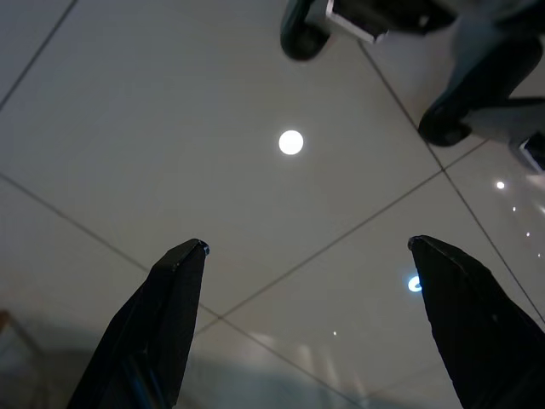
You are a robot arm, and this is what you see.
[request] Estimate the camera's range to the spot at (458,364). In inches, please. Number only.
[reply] 3.2
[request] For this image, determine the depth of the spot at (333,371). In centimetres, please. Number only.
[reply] 90.7
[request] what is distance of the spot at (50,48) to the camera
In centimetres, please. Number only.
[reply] 49.4
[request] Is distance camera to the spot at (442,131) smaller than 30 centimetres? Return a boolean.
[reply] False
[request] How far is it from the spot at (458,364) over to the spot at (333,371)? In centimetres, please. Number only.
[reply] 92.7
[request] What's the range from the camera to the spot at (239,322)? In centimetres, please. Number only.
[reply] 77.6
